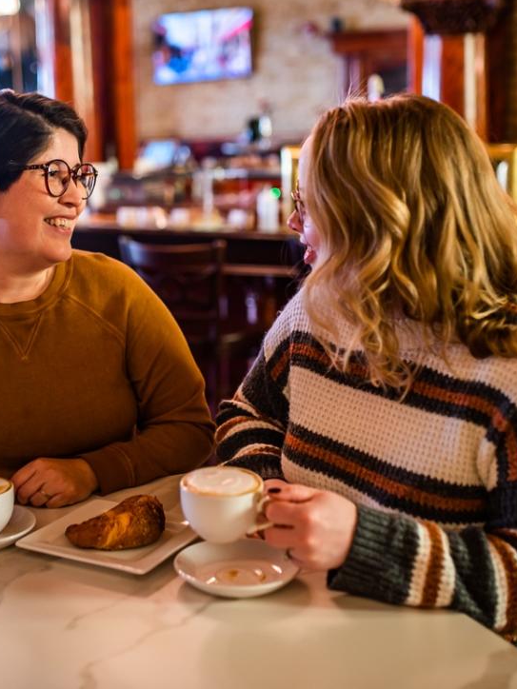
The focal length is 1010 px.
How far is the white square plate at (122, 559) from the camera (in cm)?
139.7
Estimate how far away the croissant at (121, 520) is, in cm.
139.6
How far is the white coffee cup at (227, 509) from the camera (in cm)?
121.0
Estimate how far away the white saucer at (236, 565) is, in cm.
131.2
